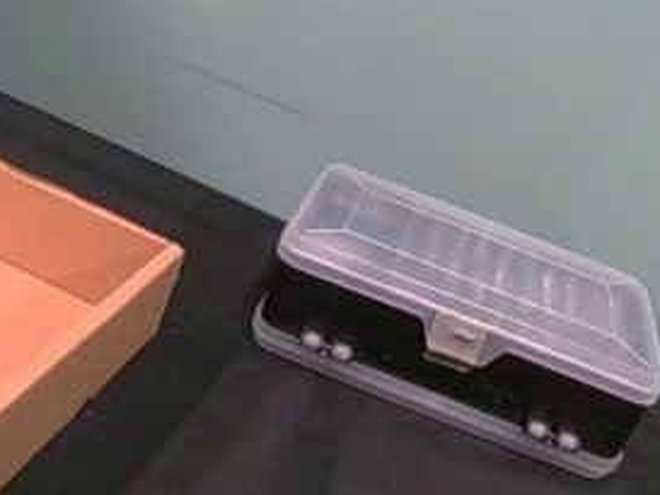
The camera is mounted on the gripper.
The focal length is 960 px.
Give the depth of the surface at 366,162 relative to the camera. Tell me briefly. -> 0.745 metres.
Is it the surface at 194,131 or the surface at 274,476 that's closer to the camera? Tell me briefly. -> Looks like the surface at 274,476.
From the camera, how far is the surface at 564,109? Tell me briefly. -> Around 0.680 metres.
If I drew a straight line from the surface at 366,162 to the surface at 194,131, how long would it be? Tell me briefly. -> Somewhere around 0.147 metres.
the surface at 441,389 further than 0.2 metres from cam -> yes
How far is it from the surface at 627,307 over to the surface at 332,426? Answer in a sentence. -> My estimate is 0.141 metres.
